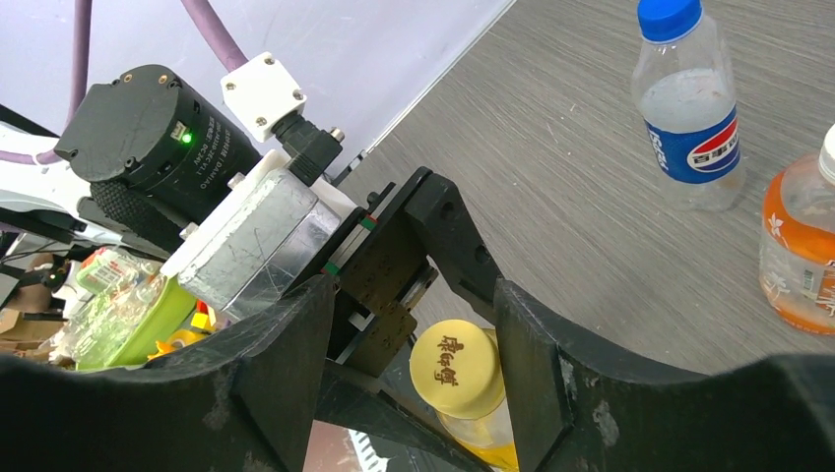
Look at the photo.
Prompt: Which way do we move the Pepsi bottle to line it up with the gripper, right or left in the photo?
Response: left

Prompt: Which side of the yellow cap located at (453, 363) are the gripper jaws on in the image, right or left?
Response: left

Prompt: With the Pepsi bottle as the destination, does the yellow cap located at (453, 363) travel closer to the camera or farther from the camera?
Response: farther

